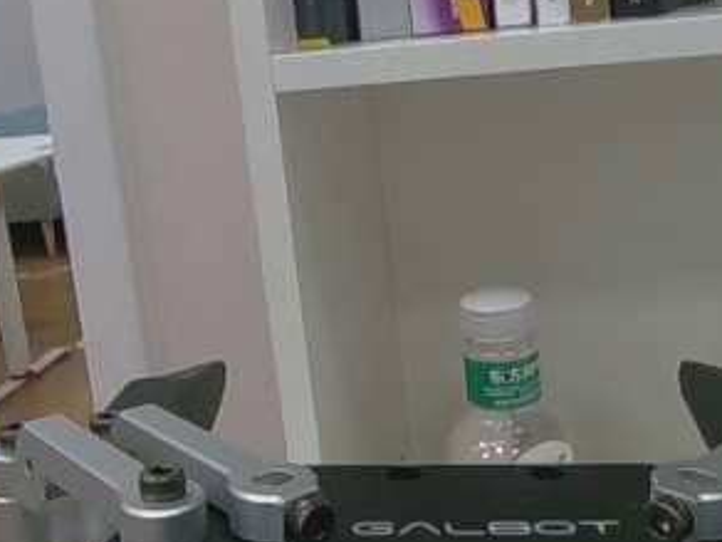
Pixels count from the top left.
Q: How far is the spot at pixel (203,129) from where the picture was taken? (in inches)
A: 29
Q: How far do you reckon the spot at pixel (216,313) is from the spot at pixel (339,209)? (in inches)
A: 9
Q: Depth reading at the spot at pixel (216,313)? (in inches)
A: 30
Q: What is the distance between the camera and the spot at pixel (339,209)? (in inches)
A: 23
